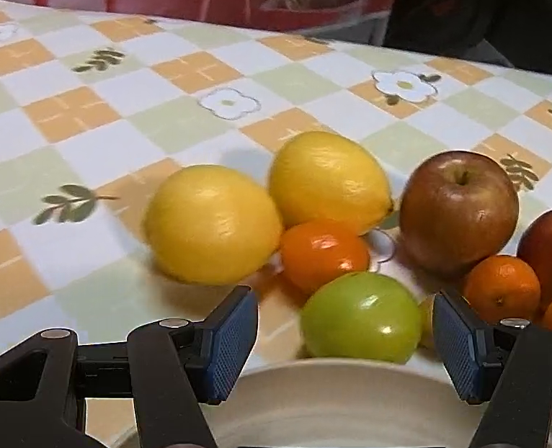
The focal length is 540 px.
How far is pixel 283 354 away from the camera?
236 mm

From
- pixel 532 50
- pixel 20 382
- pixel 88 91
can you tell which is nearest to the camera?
pixel 20 382

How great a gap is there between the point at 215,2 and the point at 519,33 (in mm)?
764

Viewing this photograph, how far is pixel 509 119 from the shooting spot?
0.42 m

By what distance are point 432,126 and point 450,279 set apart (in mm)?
161

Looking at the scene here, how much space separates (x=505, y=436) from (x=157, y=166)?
28.3 cm

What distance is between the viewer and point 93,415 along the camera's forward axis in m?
0.20

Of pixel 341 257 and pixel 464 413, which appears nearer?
pixel 464 413

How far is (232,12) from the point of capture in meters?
1.01

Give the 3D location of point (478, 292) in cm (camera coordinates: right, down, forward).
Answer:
(9.4, 3.4, 24.1)

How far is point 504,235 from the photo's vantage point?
0.827 ft

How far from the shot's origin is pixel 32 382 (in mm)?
88

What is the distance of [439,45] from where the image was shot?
4.485 feet

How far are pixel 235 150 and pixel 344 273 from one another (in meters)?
0.13

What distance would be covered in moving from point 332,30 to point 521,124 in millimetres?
908

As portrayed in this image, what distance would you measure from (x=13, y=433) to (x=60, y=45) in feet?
1.40

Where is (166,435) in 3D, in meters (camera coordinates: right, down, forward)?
(-0.015, 0.029, 0.069)

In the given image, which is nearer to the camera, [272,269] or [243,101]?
[272,269]

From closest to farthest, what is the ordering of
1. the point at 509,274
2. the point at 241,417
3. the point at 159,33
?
the point at 241,417, the point at 509,274, the point at 159,33

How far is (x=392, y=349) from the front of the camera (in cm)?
20.9

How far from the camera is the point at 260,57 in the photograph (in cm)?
44.4

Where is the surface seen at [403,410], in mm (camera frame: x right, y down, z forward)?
(49, 76, 203)

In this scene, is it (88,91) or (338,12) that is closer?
(88,91)
